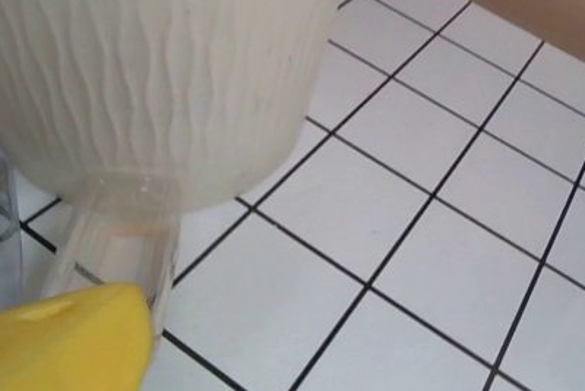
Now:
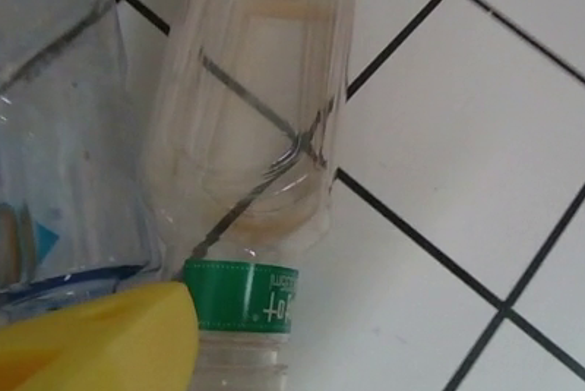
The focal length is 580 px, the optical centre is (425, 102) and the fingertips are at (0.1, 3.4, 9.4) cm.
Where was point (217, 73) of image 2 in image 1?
[84, 273]
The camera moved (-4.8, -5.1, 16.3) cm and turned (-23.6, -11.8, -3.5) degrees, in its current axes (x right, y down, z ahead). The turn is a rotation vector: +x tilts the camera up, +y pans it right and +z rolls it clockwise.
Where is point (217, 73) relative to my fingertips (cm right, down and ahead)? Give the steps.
Same point in image 1: (84, 273)
Lens distortion: small
With the camera's turn undone = (84, 273) rotated by (23.6, 11.8, 3.5) degrees = (235, 9)
Shift in y = 9 − 73 = -64 px
Pixels from centre = 9 − 102 = -93 px
Depth = (focal length × move down − pixels from centre × move ahead) / shift = (580 × (-5.1) − (-93) × 16.3) / (-64) = (-2958 − (-1515.9)) / (-64) = -1442.1 / (-64) = 22.5 cm
Right of the camera = (x − centre x) × depth / focal length = (217 − 425) × 22.5 / 580 = -8.1 cm
Down from the camera = (y − centre y) × depth / focal length = (73 − 102) × 22.5 / 580 = -1.1 cm
Offset = (right, down, depth) − fingertips = (-8.1, -1.1, 22.5) − (0.1, 3.4, 9.4) = (-8.2, -4.5, 13.1) cm
Between the fingers? no
